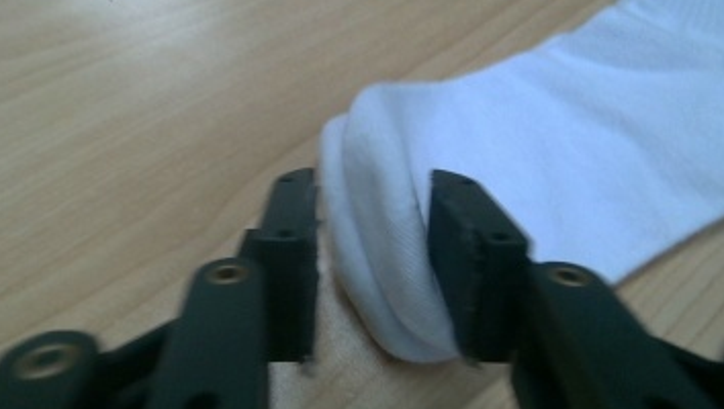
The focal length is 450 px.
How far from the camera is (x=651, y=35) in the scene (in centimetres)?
18.7

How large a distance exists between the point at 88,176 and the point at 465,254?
128 millimetres

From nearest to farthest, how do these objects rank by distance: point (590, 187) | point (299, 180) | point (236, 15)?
point (299, 180), point (590, 187), point (236, 15)

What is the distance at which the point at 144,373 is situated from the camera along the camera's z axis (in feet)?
0.215

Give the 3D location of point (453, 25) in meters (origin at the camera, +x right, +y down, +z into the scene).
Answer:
(0.037, -0.074, 0.186)

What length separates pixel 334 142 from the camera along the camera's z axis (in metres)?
0.138

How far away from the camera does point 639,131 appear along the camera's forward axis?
0.159 m

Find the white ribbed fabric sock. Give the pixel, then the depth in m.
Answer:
(565,148), 0.152 m

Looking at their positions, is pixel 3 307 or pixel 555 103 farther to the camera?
pixel 555 103

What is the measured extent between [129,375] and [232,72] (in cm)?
13.1

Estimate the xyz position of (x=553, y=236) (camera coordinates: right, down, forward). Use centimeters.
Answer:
(5.5, 0.9, 13.0)

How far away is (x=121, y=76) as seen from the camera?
0.166 m

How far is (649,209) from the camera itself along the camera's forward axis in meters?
0.140

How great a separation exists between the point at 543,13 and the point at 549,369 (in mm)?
169

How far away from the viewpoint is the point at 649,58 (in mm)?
180

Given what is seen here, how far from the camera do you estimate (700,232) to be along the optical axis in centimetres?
14.4

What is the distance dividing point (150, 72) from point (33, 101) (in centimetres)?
4.3

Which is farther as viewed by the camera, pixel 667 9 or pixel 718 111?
pixel 667 9
